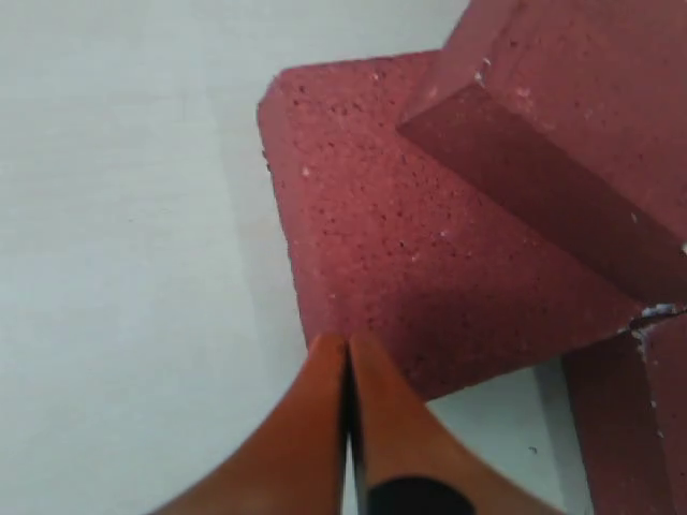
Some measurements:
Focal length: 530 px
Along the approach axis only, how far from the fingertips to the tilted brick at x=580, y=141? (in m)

Estimated 0.047 m.

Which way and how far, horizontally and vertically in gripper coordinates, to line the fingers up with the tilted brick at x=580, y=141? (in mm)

To line the gripper up with the tilted brick at x=580, y=141 in its own frame, it should move 65 mm right and 44 mm up.

